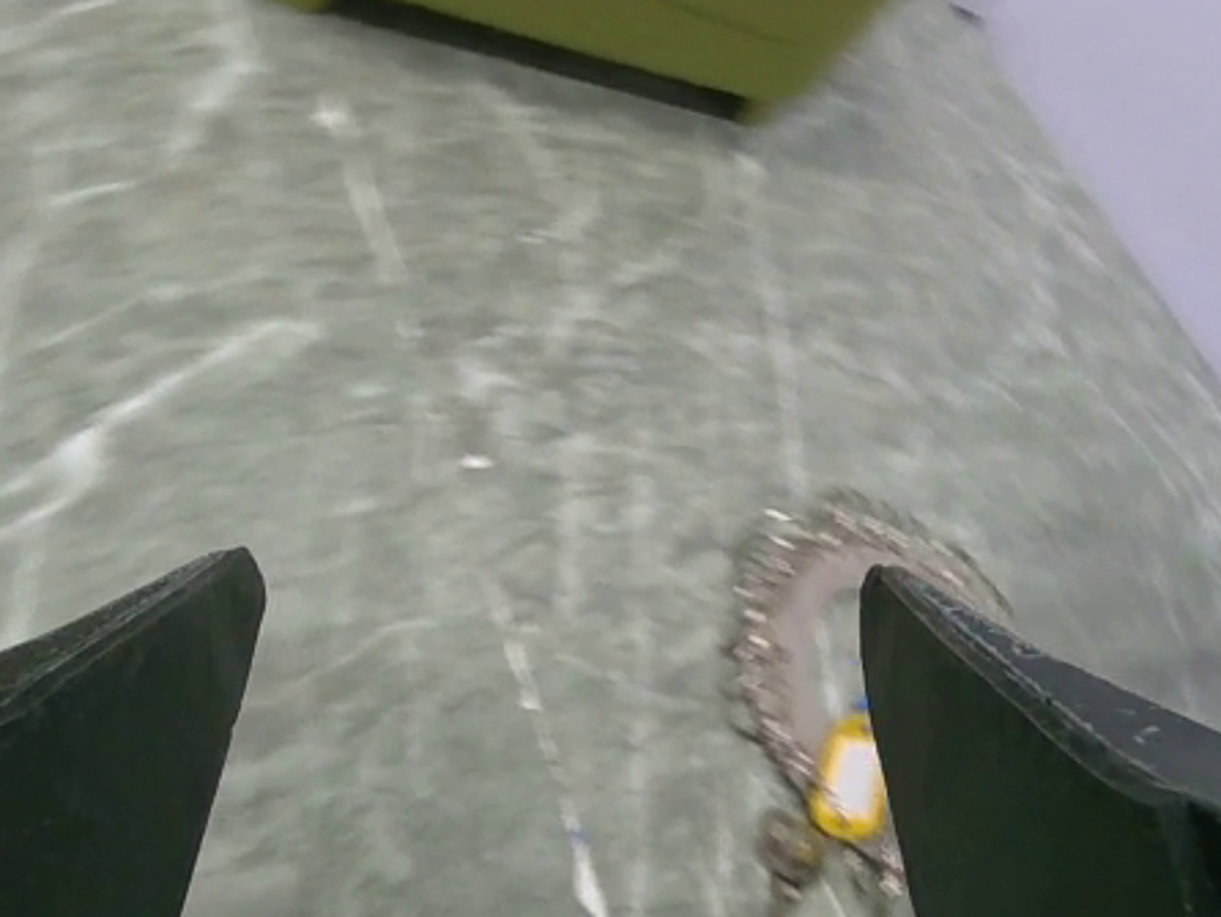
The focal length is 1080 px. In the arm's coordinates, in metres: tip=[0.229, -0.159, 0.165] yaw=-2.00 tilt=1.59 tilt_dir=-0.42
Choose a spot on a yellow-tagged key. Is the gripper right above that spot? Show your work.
Yellow-tagged key: at (850, 803)
Spot straight below the gripper: (251, 895)
Offset right in the image: about 0.176 m
Offset up in the image: about 0.054 m
Image right, in the arm's axes = (cos(yaw), sin(yaw)) = (cos(-2.00), sin(-2.00)) = (-0.416, -0.909)
Image up, in the arm's axes = (-sin(yaw), cos(yaw)) = (0.909, -0.416)
Move = offset right * image right + offset up * image up = 0.176 * (-0.416, -0.909) + 0.054 * (0.909, -0.416) = (-0.024, -0.182) m
New position = tip + move = (0.229, -0.159) + (-0.024, -0.182) = (0.205, -0.341) m
Length of the move = sqrt((-0.024)^2 + (-0.182)^2) = 0.184 m
Lined up (within 0.02 m)? 0.184 >= 0.02, so no
